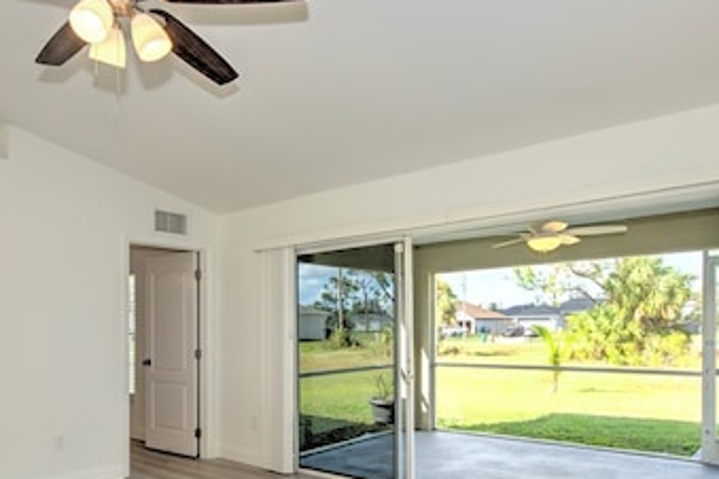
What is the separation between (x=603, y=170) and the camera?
354cm

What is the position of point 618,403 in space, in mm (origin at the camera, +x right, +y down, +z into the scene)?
(3926, 2550, 8378)

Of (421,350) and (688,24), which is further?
(421,350)

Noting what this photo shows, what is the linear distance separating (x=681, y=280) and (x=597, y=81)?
6.86 m

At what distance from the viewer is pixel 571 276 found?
9.53 m

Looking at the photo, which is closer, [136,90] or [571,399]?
[136,90]

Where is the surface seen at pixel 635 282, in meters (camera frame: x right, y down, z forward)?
(4.33, 0.75, 8.95)

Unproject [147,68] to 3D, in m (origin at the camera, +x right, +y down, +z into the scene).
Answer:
(-1.31, -1.02, 3.54)

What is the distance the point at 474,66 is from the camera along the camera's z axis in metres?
3.09

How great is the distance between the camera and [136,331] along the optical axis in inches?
245

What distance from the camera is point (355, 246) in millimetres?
4824

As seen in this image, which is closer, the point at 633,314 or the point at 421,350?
the point at 421,350

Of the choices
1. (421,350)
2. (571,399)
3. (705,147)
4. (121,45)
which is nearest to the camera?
(121,45)

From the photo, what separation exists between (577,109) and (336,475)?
11.2 ft

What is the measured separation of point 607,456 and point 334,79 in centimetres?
493

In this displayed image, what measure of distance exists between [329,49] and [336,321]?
2630mm

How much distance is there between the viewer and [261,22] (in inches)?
117

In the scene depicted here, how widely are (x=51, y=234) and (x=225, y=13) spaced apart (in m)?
2.62

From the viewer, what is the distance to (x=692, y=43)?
276cm

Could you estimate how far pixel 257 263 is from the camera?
532cm

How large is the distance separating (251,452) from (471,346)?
561 centimetres

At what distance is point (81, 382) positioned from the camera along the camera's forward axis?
4.45 m

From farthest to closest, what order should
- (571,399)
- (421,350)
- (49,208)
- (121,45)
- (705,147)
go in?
(571,399) > (421,350) > (49,208) > (705,147) > (121,45)
